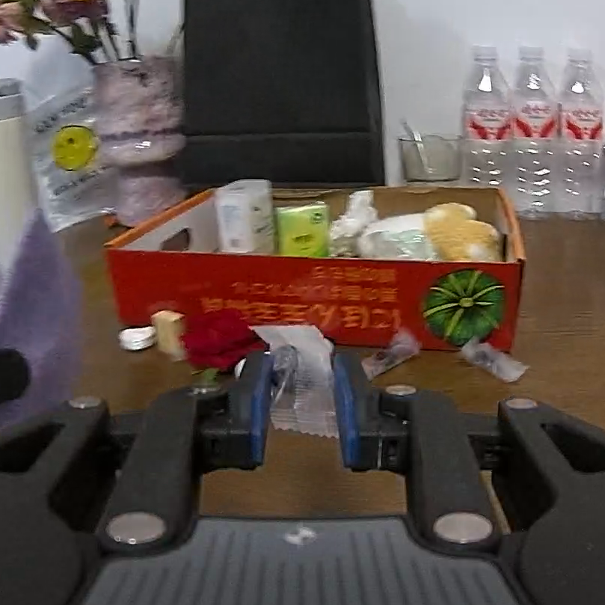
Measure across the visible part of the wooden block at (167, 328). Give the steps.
Actual span: about 3.5 cm
Endpoints: (167, 310), (168, 356)
Span in pixels = sqrt((168 - 167)^2 + (356 - 310)^2) = 46 px
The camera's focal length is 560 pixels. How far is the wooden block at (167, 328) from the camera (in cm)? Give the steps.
Depth = focal length * actual span / span in pixels = 560 * 3.5 / 46 = 42.6 cm
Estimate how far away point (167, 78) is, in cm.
71.8
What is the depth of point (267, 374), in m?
0.116
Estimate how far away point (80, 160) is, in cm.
80.5
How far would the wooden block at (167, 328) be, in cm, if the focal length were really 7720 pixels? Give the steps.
Depth = focal length * actual span / span in pixels = 7720 * 3.5 / 46 = 587.4 cm
